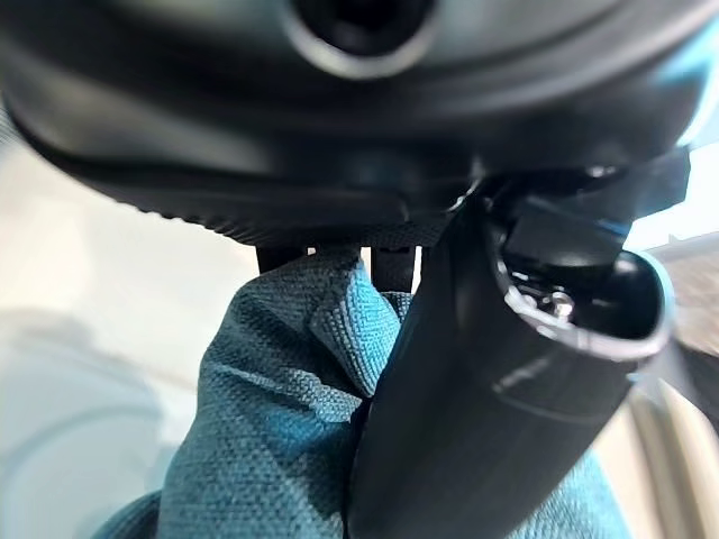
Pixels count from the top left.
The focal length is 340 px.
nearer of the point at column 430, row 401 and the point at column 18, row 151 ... the point at column 430, row 401
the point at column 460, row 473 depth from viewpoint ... 61 mm
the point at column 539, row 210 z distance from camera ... 54 mm
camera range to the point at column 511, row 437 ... 56 mm
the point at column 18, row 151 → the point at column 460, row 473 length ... 286 mm
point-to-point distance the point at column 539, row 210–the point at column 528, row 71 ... 20 mm
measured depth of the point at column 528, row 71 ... 44 mm
